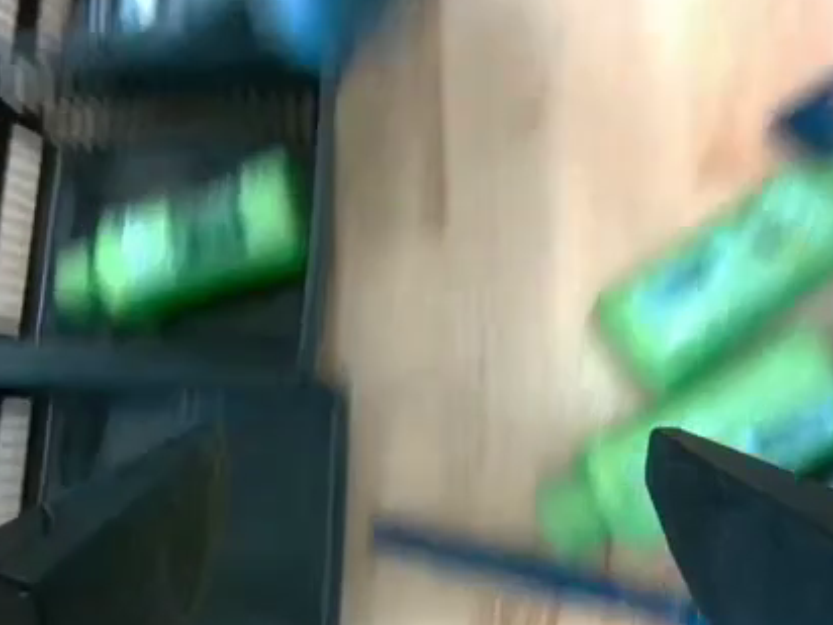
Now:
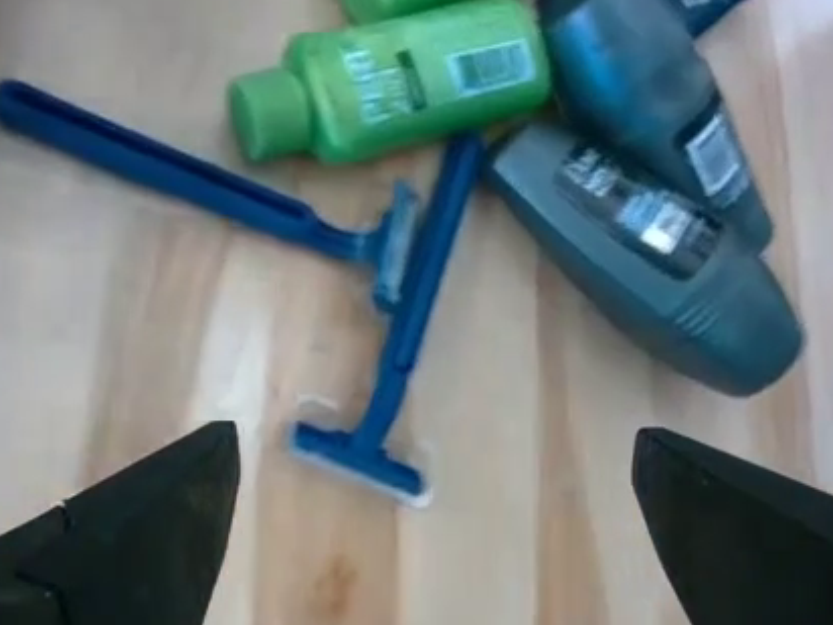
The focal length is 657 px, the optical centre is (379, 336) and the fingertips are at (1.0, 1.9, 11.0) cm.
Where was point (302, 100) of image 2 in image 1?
[589, 514]
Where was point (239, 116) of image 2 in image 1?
[542, 528]
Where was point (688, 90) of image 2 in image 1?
out of view
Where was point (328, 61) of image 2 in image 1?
[610, 469]
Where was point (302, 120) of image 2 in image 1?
[593, 528]
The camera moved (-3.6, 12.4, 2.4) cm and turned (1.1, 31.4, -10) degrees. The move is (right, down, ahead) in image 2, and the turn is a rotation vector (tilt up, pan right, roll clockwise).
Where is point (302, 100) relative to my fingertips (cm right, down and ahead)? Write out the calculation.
Match in image 1: (589, 514)
Lens distortion: small
Without the rotation = (589, 514) rotated by (-1.1, -31.4, 10) degrees = (185, 528)
Shift in y = 528 − 100 = 428 px
Pixels from centre = 528 − 336 = 192 px
Depth = (focal length × move down − pixels from centre × move ahead) / shift = (657 × 12.4 − 192 × 2.4) / 428 = (8146.8 − 460.8) / 428 = 7686 / 428 = 18.0 cm
Right of the camera = (x − centre x) × depth / focal length = (302 − 379) × 18.0 / 657 = -2.1 cm
Down from the camera = (y − centre y) × depth / focal length = (100 − 336) × 18.0 / 657 = -6.5 cm
From the fingertips = (right, down, depth) − fingertips = (-2.1, -6.5, 18.0) − (1.0, 1.9, 11.0) = (-3.1, -8.4, 7.0) cm
Between the fingers? no
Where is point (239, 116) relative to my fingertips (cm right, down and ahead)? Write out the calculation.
Match in image 1: (542, 528)
Lens distortion: small
Without the rotation = (542, 528) rotated by (-1.1, -31.4, 10) degrees = (134, 542)
Shift in y = 542 − 116 = 426 px
Pixels from centre = 542 − 336 = 206 px
Depth = (focal length × move down − pixels from centre × move ahead) / shift = (657 × 12.4 − 206 × 2.4) / 426 = (8146.8 − 494.4) / 426 = 7652.4 / 426 = 18.0 cm
Right of the camera = (x − centre x) × depth / focal length = (239 − 379) × 18.0 / 657 = -3.8 cm
Down from the camera = (y − centre y) × depth / focal length = (116 − 336) × 18.0 / 657 = -6.0 cm
From the fingertips = (right, down, depth) − fingertips = (-3.8, -6.0, 18.0) − (1.0, 1.9, 11.0) = (-4.8, -7.9, 7.0) cm
Between the fingers? no
